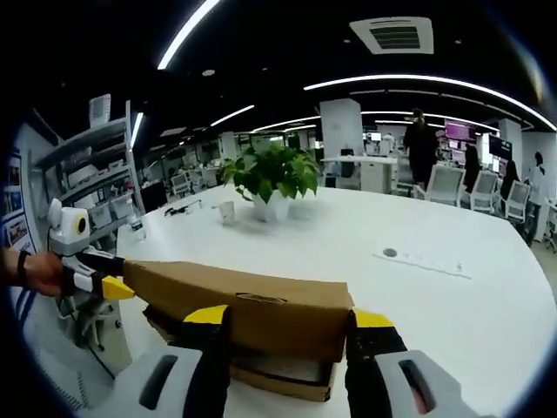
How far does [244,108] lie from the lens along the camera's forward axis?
4.527 meters

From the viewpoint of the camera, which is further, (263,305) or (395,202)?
(395,202)

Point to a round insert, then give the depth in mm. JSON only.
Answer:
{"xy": [390, 253], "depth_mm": 430}

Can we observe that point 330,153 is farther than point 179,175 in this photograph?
Yes

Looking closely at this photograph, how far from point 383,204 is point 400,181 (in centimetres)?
230.1

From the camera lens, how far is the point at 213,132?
5.521m

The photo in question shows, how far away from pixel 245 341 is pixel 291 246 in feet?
1.409

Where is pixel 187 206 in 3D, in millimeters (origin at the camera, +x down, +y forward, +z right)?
(-109, 1034, -622)

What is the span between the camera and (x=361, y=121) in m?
4.814

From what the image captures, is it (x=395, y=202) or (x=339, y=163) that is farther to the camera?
(x=339, y=163)

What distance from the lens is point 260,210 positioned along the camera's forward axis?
71.2 cm

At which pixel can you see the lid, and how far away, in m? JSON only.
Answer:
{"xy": [244, 300], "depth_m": 0.112}

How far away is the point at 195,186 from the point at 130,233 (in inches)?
169.96

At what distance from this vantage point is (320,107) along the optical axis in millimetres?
4819

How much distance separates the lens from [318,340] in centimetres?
9.7

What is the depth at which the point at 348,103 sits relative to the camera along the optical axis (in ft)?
14.525

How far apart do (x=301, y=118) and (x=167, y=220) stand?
5.595 m

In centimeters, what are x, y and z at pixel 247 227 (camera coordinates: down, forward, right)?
(1.4, 69.6, -15.0)

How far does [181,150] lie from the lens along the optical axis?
201.94 inches
